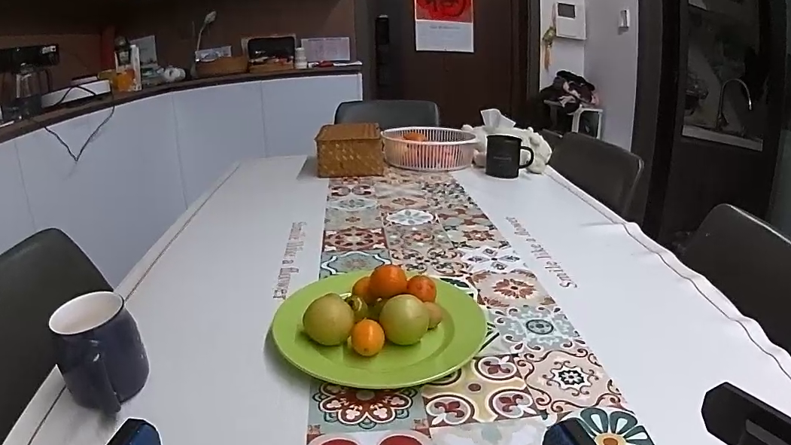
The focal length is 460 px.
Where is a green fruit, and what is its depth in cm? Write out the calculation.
Pixel: (329, 318)
Opposite edges: (309, 304), (348, 335)
Size in pixels = √((348 − 309)² + (335 − 304)²) = 50 px
True size ≈ 4.8 cm
Depth = focal length × true size ÷ size in pixels = 460 × 4.8 ÷ 50 = 44.2 cm
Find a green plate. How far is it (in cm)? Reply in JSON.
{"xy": [459, 336], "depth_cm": 45.8}
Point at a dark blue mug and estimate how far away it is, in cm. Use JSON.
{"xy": [95, 332], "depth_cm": 35.5}
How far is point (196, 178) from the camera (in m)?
2.136
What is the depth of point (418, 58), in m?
2.317
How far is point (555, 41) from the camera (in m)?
2.081
